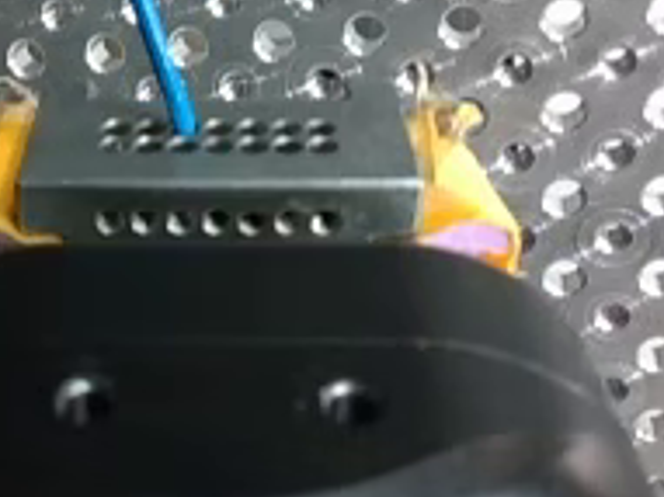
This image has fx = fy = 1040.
<question>delta depth the surface at (606, 161) vs the grey connector located at (227, 206)?</question>
<answer>0.116 meters</answer>
<question>In this photo, does the surface at (60, 443) lie less than 0.17 meters from the point the shot was taken from?</question>
<answer>yes</answer>
<question>Which is nearer in depth, the surface at (325, 158) or the surface at (26, 439)?</question>
<answer>the surface at (26, 439)</answer>
<question>Could you work out the distance between the surface at (50, 404) and the grey connector located at (227, 206)?</question>
<answer>0.045 meters</answer>
<question>The surface at (74, 418) is how far from the camera?</question>
<answer>0.077 meters</answer>
